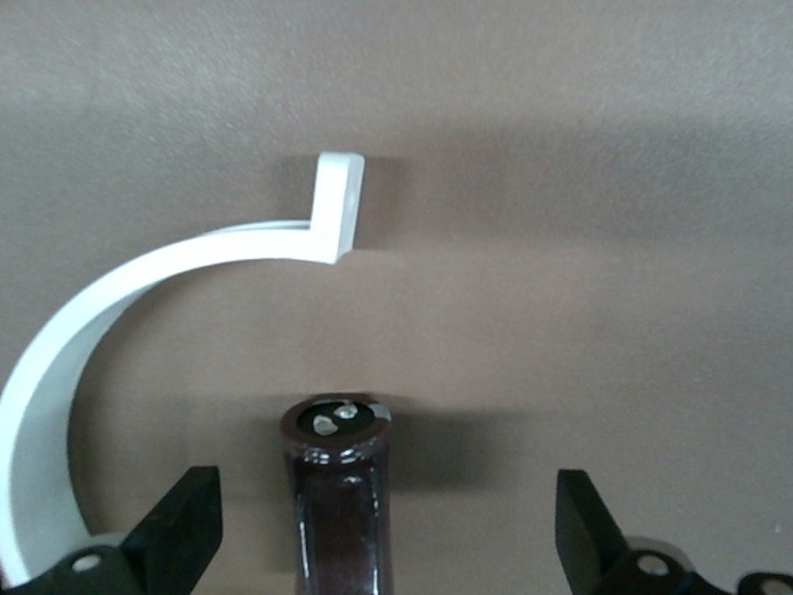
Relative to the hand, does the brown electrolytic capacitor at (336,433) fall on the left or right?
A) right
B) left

B

